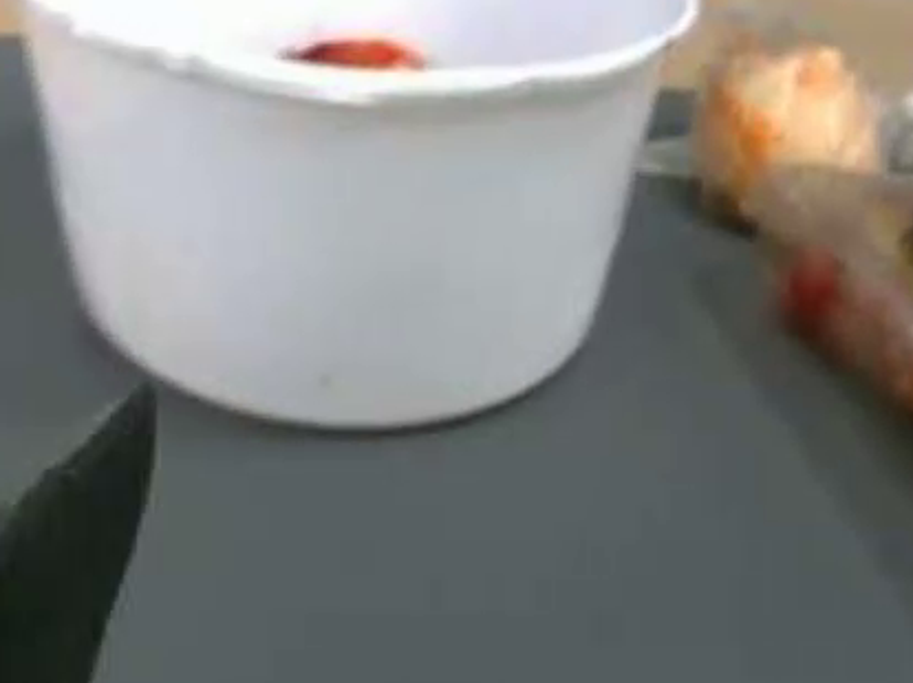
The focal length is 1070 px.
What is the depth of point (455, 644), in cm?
28.7
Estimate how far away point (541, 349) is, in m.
0.359
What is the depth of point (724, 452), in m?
0.361
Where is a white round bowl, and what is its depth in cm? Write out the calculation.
Location: (323, 245)
Opposite edges: (39, 98), (630, 182)
Span in pixels = sqrt((630 - 39)**2 + (182 - 98)**2) = 597 px
Physical span ~ 18.2 cm
Distance = focal length * physical span / span in pixels = 1070 * 18.2 / 597 = 32.6 cm
